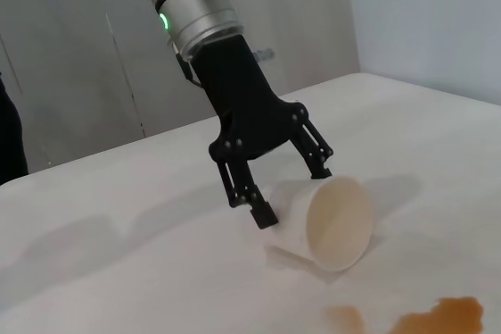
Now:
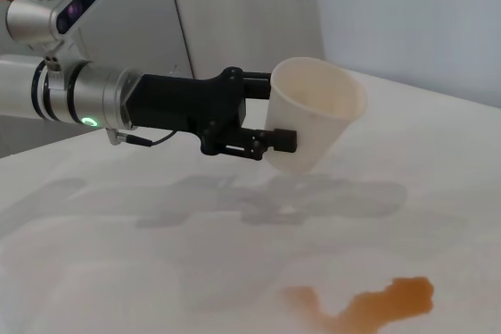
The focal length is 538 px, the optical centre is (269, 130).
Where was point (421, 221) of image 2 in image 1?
[466, 236]
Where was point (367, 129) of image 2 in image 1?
[405, 140]
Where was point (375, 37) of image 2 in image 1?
[410, 43]
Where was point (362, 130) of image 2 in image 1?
[399, 141]
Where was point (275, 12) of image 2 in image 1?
[305, 19]
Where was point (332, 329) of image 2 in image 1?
out of view
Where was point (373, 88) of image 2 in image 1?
[410, 96]
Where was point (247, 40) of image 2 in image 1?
[278, 48]
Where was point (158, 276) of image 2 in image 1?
[198, 293]
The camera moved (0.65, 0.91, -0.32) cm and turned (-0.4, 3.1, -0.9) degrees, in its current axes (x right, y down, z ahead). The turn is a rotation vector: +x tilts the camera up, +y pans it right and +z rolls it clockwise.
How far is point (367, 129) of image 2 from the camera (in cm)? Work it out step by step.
In image 1: (405, 140)
Lens distortion: small
Without the rotation = (405, 140) rotated by (0.4, -3.1, 0.9) degrees = (374, 138)
Disparity in y = 138 - 129 = 9 px, too small to triangulate
Depth: about 61.8 cm
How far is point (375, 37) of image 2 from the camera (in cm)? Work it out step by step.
In image 1: (410, 43)
Lens distortion: small
Without the rotation = (410, 43) rotated by (0.4, -3.1, 0.9) degrees = (381, 42)
Disparity in x = 381 - 375 = 6 px, too small to triangulate
Depth: about 77.7 cm
